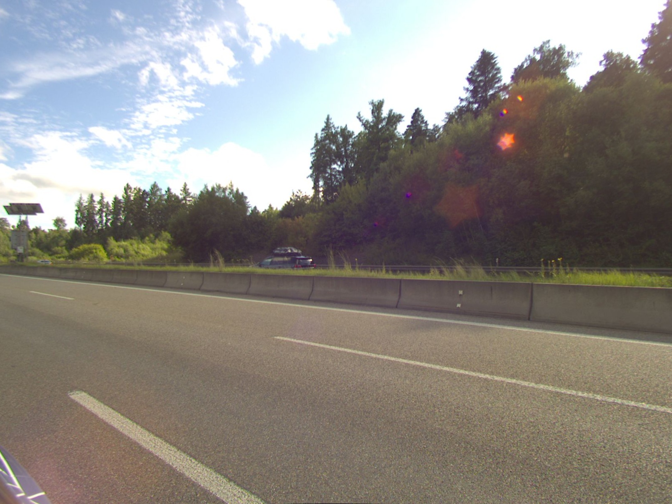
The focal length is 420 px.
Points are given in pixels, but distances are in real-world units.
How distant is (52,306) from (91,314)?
12.3ft

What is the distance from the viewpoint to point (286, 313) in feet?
36.4

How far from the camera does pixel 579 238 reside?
28.4 metres

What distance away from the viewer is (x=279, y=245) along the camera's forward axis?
2170 inches

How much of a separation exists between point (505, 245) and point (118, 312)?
26.1m

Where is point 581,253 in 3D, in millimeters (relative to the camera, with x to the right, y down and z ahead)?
(16274, 127, 27785)

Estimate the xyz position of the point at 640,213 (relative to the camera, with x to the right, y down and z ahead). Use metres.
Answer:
(22.07, -2.68, 30.40)

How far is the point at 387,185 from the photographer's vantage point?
43.9 m

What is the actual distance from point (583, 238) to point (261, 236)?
3849 centimetres

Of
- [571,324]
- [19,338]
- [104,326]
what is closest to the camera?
[19,338]

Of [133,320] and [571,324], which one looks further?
[133,320]

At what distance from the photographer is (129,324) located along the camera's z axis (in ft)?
31.6

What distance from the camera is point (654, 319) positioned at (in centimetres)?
786

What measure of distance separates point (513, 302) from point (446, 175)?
26244 millimetres

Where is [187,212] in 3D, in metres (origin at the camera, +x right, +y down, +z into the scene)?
(-20.88, -5.39, 58.96)

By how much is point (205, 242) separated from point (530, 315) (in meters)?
57.3

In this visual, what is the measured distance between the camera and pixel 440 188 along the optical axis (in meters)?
33.8

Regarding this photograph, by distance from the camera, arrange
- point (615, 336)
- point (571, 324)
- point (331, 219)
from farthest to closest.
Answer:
1. point (331, 219)
2. point (571, 324)
3. point (615, 336)

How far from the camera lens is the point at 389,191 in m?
42.4

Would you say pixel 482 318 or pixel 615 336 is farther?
pixel 482 318

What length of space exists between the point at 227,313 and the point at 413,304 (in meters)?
5.00

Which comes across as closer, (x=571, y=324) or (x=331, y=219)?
(x=571, y=324)

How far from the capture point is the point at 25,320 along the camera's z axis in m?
10.5
